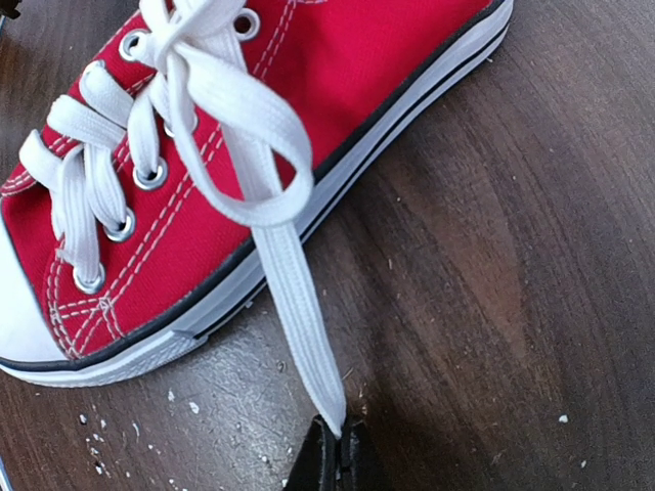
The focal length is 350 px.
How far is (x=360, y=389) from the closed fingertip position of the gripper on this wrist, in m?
0.014

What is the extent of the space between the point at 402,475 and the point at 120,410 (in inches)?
4.13

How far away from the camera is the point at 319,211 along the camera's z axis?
9.6 centimetres

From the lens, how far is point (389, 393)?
3.74 inches

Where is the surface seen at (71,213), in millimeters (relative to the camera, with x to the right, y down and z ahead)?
(-69, -8, 73)

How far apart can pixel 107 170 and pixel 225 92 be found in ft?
0.152

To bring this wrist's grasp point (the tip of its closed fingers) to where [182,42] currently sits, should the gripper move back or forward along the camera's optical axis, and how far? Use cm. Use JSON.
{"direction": "back", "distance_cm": 3.2}

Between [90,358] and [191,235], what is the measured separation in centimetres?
4.7

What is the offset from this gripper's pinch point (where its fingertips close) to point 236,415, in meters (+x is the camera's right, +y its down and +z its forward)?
(-0.033, 0.001, 0.008)

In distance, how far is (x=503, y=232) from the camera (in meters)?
0.099

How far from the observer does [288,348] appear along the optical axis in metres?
0.102

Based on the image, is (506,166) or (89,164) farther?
(506,166)

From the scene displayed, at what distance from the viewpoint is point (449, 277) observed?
9.9 centimetres

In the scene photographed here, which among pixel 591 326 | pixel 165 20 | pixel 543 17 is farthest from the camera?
pixel 543 17

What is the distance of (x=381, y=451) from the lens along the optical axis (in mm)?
92

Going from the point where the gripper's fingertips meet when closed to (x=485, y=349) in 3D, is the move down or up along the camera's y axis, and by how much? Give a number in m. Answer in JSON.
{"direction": "up", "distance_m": 0.023}

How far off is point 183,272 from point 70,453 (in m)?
0.123

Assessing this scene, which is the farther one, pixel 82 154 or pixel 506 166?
pixel 506 166

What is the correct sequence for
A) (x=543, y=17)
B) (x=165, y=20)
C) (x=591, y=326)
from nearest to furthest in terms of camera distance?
1. (x=165, y=20)
2. (x=591, y=326)
3. (x=543, y=17)

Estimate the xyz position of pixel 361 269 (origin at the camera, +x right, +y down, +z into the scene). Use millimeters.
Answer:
(9, 8, 104)

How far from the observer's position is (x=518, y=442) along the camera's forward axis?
0.280 ft

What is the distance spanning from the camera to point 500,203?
0.101m

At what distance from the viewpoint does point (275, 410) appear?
0.324 ft

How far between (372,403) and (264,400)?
0.109 feet

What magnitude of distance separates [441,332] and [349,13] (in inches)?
3.69

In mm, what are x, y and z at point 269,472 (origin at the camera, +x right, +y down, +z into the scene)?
(-20, 74, 95)

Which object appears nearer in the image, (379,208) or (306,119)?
(306,119)
